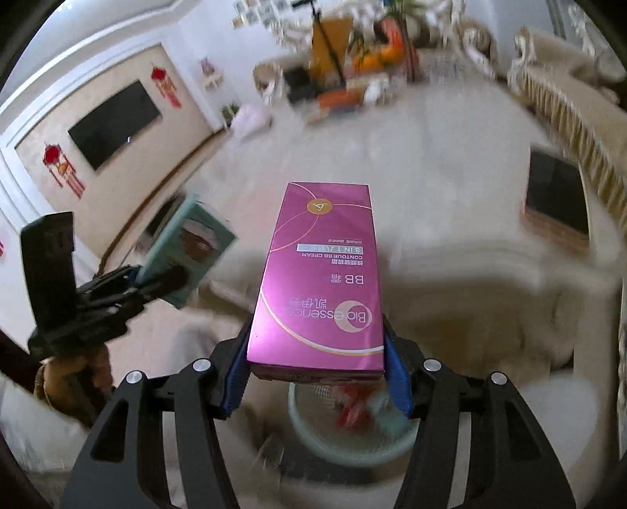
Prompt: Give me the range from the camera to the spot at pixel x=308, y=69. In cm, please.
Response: 62.5 cm

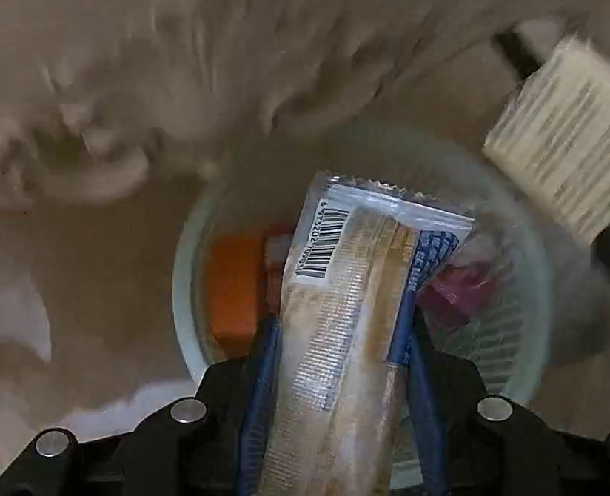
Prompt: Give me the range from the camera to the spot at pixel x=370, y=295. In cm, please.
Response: 11.1 cm

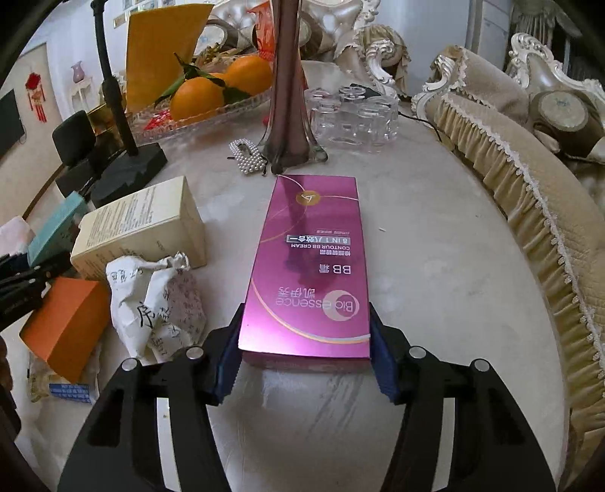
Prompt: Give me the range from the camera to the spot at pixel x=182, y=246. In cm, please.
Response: 12.7 cm

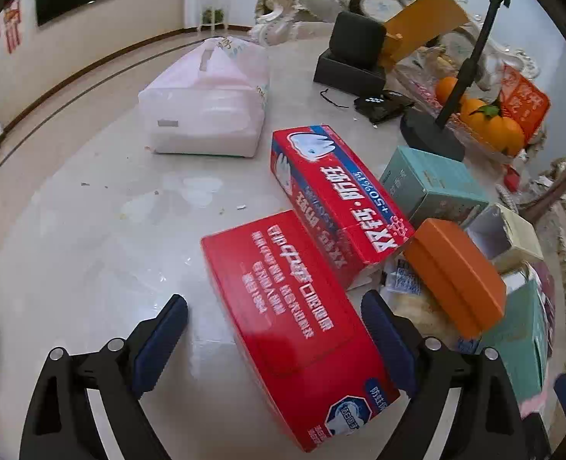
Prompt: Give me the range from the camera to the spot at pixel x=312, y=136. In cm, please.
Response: 14.9 cm

